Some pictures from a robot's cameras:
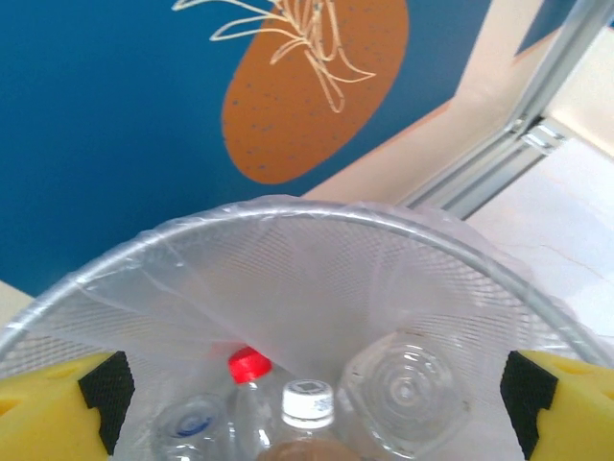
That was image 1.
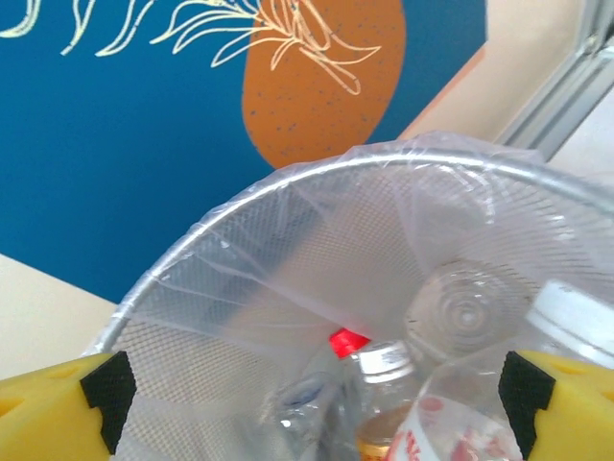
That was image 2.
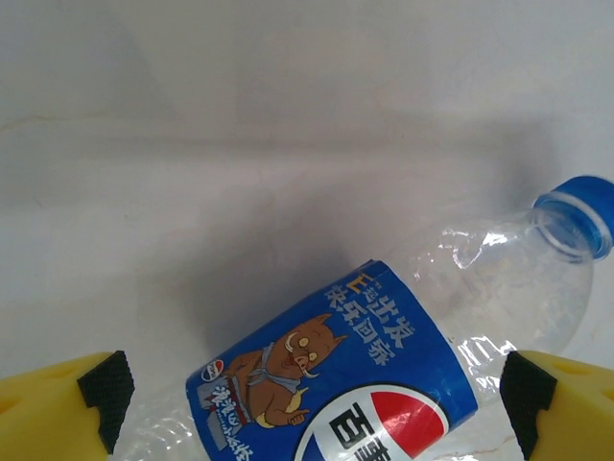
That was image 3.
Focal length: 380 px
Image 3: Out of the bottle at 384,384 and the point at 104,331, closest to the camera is the bottle at 384,384.
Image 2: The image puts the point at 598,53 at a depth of 20.0 inches.
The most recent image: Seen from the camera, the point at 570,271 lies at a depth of 7.2 inches.
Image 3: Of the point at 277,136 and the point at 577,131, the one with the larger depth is the point at 577,131.
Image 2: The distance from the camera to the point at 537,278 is 6.1 inches.
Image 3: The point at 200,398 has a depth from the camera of 4.5 inches.
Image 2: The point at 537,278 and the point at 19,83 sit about 9.5 inches from each other.
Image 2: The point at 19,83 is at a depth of 6.6 inches.
